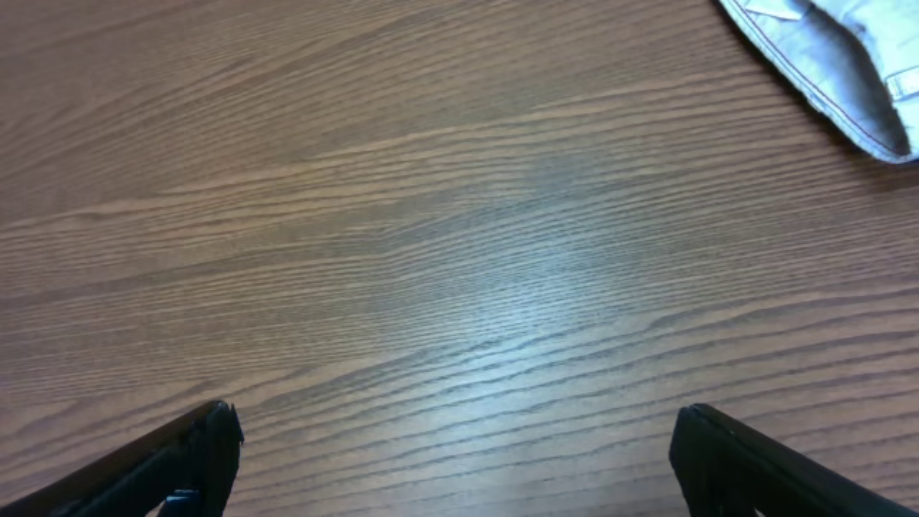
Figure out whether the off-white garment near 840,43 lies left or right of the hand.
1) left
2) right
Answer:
2
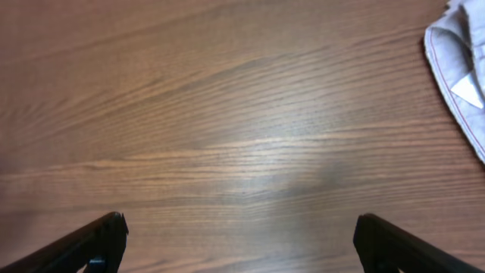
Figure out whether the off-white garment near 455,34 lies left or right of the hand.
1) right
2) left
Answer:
1
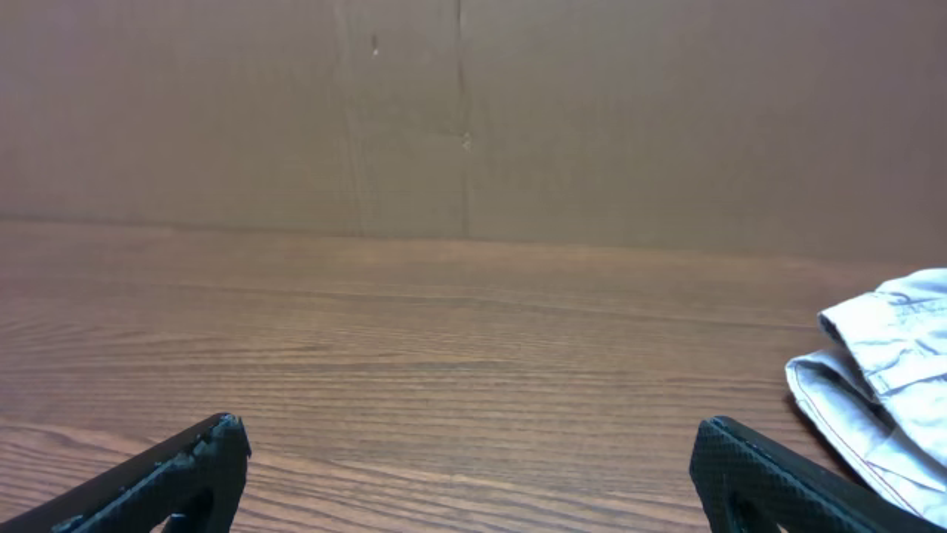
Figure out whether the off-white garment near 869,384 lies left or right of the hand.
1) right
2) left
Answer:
1
